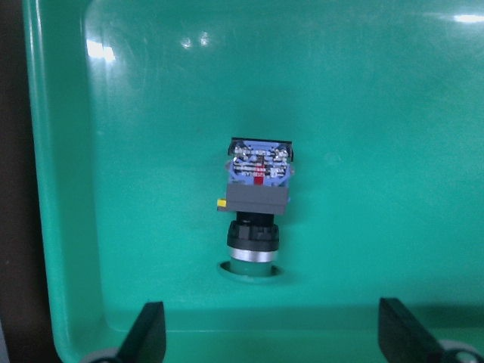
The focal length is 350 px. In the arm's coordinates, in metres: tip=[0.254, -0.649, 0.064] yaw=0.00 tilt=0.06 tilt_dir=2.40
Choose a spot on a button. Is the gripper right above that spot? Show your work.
Button: pixel (258, 219)
Going straight down, the gripper lands at: (268, 283)
Error right in the picture: about -0.005 m
Error up in the picture: about 0.037 m
Picture right, in the arm's axes = (cos(yaw), sin(yaw)) = (cos(0.00), sin(0.00)) = (1.000, 0.000)
Picture up, in the arm's axes = (-sin(yaw), cos(yaw)) = (0.000, 1.000)
Move = error right * picture right + error up * picture up = -0.005 * (1.000, 0.000) + 0.037 * (0.000, 1.000) = (-0.005, 0.037) m
Target = tip + move = (0.254, -0.649) + (-0.005, 0.037) = (0.249, -0.612) m
Length of the move = sqrt((-0.005)^2 + 0.037^2) = 0.037 m
Lined up (within 0.02 m)? 0.037 >= 0.02, so no
